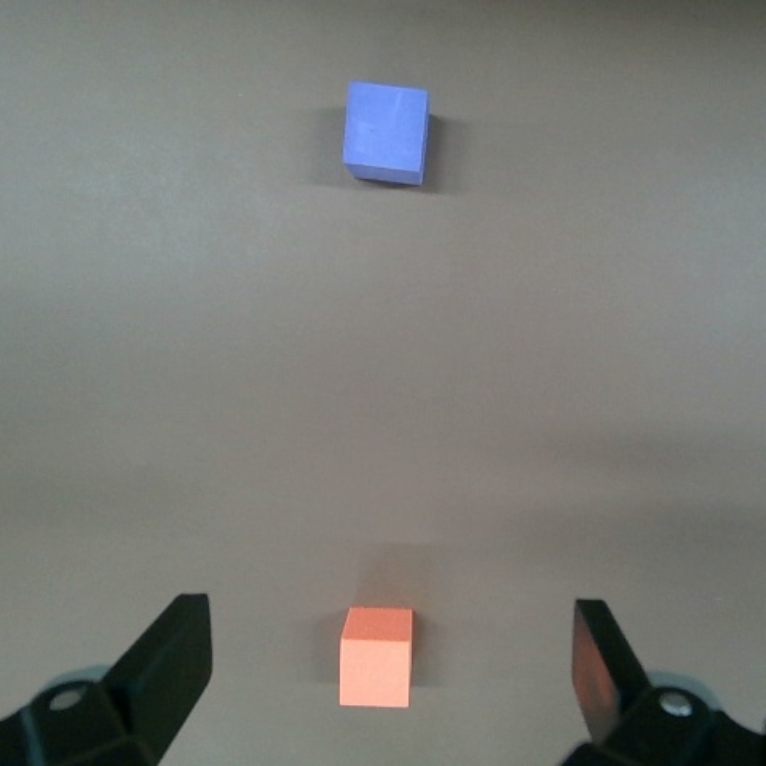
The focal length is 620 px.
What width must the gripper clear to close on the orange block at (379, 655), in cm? 6.4
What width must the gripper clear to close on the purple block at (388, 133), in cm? 6.3
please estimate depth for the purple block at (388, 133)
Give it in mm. 463
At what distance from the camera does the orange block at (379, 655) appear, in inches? 21.0
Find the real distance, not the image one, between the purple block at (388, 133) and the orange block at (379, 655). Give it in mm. 429
